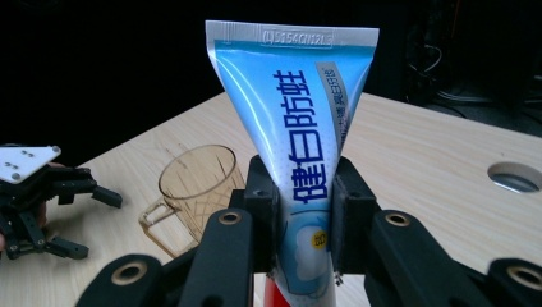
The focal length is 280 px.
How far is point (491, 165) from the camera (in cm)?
31.8
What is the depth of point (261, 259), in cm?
8.0
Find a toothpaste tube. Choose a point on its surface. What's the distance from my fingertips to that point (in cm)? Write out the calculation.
Where the fingertips would meet: pixel (292, 169), depth: about 11.2 cm
Toothpaste tube: pixel (292, 68), depth: about 9.4 cm
Forward = object depth - fingertip depth = 9.4 - 11.2 = -1.8 cm
Right of the fingertips: about -0.2 cm
Down from the fingertips: about -3.5 cm
Distance = sqrt(forward^2 + right^2 + down^2) = sqrt((-1.8)^2 + (-0.2)^2 + (-3.5)^2) = 3.9 cm
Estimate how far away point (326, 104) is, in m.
0.091
